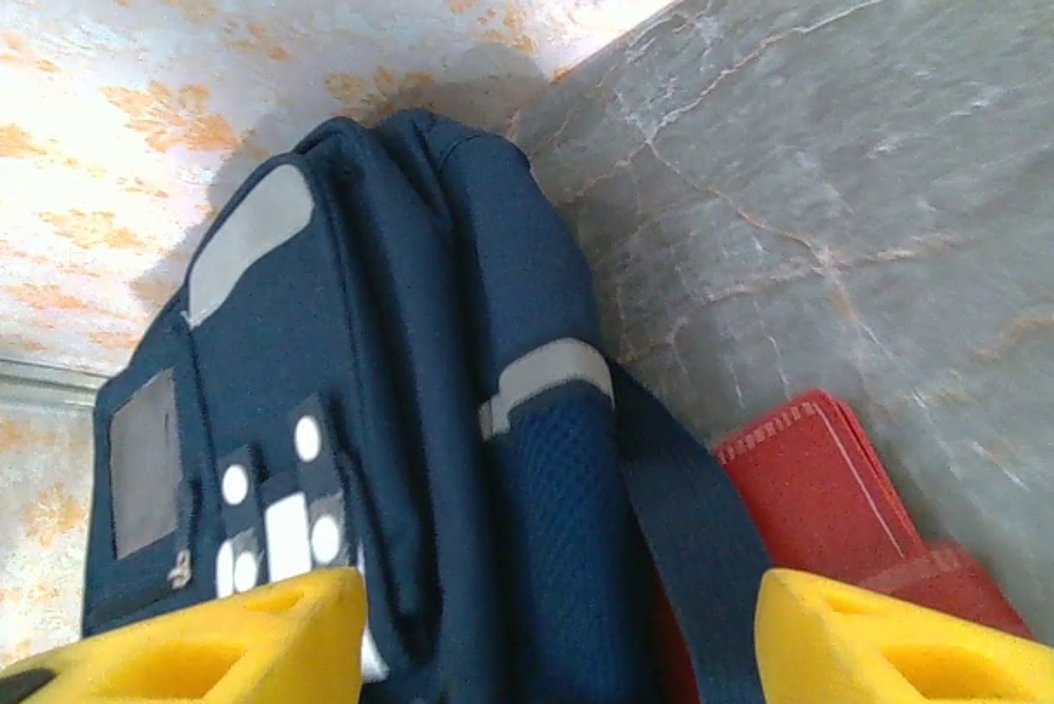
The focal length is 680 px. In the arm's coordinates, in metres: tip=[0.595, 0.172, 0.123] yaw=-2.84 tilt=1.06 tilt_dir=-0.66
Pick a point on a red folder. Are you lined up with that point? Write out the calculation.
Red folder: at (815, 491)
Spot straight below the gripper: (847, 596)
Offset right in the picture ≈ 0.001 m
Offset up in the picture ≈ 0.022 m
Picture right, in the arm's axes = (cos(yaw), sin(yaw)) = (cos(-2.84), sin(-2.84)) = (-0.955, -0.297)
Picture up, in the arm's axes = (-sin(yaw), cos(yaw)) = (0.297, -0.955)
Move = offset right × picture right + offset up × picture up = 0.001 × (-0.955, -0.297) + 0.022 × (0.297, -0.955) = (0.006, -0.021) m
New position = tip + move = (0.595, 0.172) + (0.006, -0.021) = (0.601, 0.151) m
Distance to move = √(0.006² + (-0.021)²) = 0.022 m
Lined up (within 0.02 m)? 0.022 ≥ 0.02, so no
